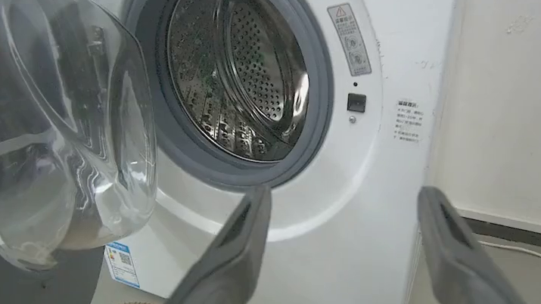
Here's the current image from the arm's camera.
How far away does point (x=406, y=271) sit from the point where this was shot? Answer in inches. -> 18.7
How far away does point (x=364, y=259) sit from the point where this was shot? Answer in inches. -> 19.8
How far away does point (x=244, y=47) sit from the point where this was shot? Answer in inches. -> 35.7
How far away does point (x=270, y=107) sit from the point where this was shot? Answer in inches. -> 36.8
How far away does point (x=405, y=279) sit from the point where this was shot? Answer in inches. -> 18.9
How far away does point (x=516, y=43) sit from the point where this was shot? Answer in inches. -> 29.6
